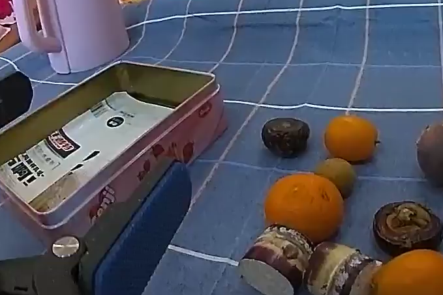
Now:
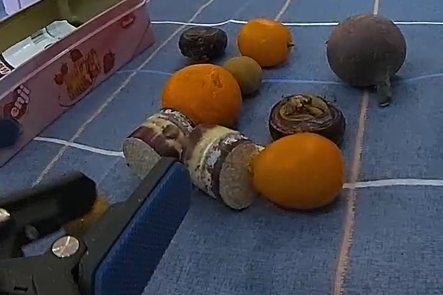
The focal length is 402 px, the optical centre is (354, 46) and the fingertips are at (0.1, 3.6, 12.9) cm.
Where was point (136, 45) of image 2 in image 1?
[212, 132]
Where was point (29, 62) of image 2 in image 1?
[112, 162]
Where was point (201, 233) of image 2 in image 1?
out of view
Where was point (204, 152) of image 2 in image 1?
[330, 274]
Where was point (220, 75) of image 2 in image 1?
[325, 187]
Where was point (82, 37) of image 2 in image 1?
[163, 131]
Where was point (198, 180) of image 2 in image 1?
out of view
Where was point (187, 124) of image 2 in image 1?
[304, 242]
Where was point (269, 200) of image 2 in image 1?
out of view
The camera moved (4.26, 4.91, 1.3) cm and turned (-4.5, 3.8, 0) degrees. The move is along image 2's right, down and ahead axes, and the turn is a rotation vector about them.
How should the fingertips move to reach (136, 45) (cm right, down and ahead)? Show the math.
Same point in image 1: (212, 132)
Lens distortion: too large to triangulate
Depth by eye ≈ 30.3 cm
Right of the camera ≈ -18.4 cm
Down from the camera ≈ 0.0 cm
Offset = (right, down, depth) - fingertips = (-18.4, 0.0, 30.3) - (0.1, 3.6, 12.9) = (-18.5, -3.6, 17.4) cm
Between the fingers? no
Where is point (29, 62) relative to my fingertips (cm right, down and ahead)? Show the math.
Same point in image 1: (112, 162)
Lens distortion: too large to triangulate
Depth by eye ≈ 20.1 cm
Right of the camera ≈ -21.5 cm
Down from the camera ≈ 1.1 cm
Offset = (right, down, depth) - fingertips = (-21.5, 1.1, 20.1) - (0.1, 3.6, 12.9) = (-21.6, -2.5, 7.2) cm
Between the fingers? no
